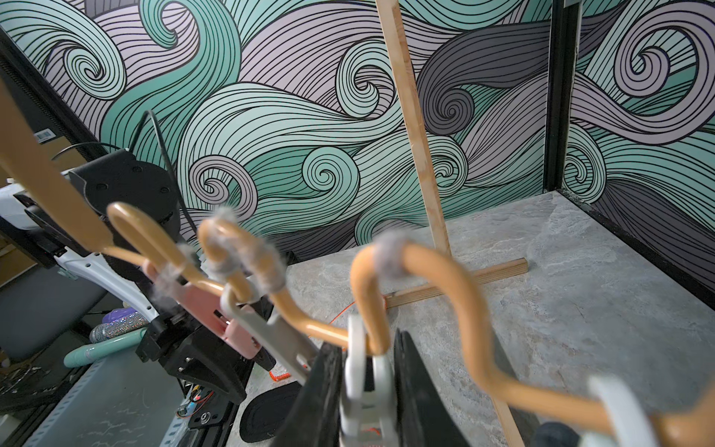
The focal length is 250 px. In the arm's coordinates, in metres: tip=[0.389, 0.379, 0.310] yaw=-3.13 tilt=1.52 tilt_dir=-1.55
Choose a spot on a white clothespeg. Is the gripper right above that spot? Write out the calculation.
White clothespeg: pixel (384, 379)
Going straight down, the gripper lands at: (365, 364)
Error right in the image: about 0.011 m
Error up in the image: about -0.014 m
Image right, in the arm's axes = (cos(yaw), sin(yaw)) = (cos(-3.13), sin(-3.13)) = (-1.000, -0.012)
Image up, in the arm's axes = (-sin(yaw), cos(yaw)) = (0.012, -1.000)
Move = error right * image right + error up * image up = 0.011 * (-1.000, -0.012) + (-0.014) * (0.012, -1.000) = (-0.011, 0.014) m
Target = tip + move = (0.389, 0.379) + (-0.011, 0.014) = (0.378, 0.393) m
Length of the move = sqrt((-0.011)^2 + 0.014^2) = 0.018 m
Lined up (within 0.02 m)? 0.018 < 0.02, so yes
